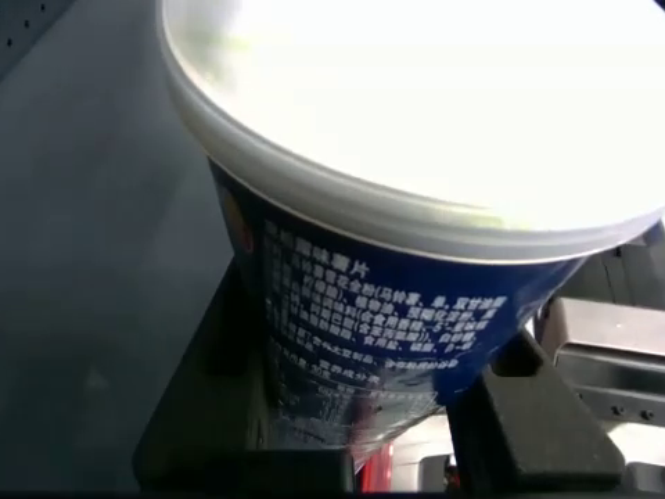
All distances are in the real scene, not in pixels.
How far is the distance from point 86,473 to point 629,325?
0.474 meters

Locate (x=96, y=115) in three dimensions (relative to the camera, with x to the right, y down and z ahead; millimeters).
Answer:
(-175, -99, 328)

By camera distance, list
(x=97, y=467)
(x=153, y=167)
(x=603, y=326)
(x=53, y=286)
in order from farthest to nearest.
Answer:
(x=603, y=326), (x=153, y=167), (x=53, y=286), (x=97, y=467)

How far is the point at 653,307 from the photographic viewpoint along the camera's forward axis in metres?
0.469

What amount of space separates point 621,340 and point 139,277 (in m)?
0.436

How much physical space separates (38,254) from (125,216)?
0.174 feet

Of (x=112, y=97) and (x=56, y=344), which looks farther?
(x=112, y=97)

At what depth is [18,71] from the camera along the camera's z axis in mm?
347

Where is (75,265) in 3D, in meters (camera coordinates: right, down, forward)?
(-0.149, 0.010, 0.256)

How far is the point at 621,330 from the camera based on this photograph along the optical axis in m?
0.446

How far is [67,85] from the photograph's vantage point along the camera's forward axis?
34.4 centimetres

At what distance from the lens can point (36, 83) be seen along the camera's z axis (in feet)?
1.119

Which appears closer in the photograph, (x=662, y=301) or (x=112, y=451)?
(x=112, y=451)

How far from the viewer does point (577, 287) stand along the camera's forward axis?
475 mm

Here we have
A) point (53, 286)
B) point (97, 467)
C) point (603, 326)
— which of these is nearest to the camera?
point (97, 467)

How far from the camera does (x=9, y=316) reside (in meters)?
0.234

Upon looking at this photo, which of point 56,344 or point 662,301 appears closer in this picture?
point 56,344

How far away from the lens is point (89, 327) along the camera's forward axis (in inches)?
9.35

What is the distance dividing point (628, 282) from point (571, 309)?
0.085 m

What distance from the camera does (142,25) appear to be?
0.398 m

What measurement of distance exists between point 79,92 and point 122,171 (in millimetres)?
96

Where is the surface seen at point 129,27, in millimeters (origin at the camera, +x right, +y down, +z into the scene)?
(-181, -198, 398)

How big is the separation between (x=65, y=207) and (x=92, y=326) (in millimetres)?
88
